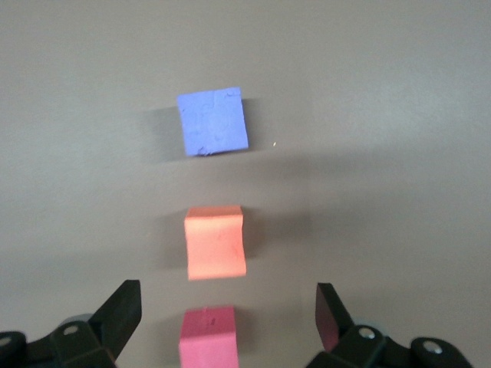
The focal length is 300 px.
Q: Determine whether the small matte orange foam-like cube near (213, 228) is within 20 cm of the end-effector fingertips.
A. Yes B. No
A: A
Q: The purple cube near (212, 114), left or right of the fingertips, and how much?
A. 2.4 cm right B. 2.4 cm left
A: B
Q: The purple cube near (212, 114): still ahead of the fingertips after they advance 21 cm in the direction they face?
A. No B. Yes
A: A
